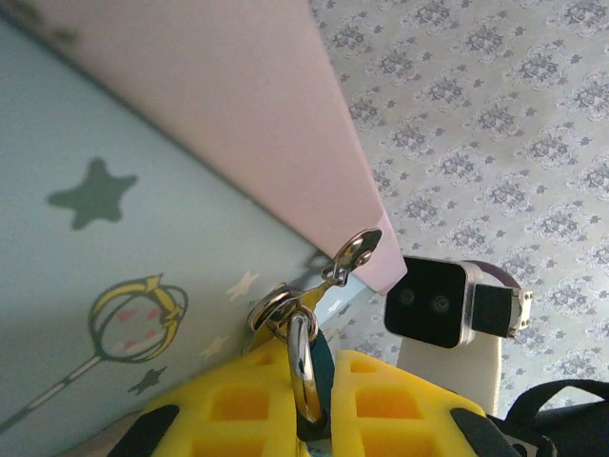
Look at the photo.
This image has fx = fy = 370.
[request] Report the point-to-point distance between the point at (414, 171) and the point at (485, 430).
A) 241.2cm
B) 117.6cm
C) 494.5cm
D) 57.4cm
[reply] D
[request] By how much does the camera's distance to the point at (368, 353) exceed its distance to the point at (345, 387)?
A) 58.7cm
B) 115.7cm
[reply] A
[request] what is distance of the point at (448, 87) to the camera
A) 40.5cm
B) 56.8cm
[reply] B
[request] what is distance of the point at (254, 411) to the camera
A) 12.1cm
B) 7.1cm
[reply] B
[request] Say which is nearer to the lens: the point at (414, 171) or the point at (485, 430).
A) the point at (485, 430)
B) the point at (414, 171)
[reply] A
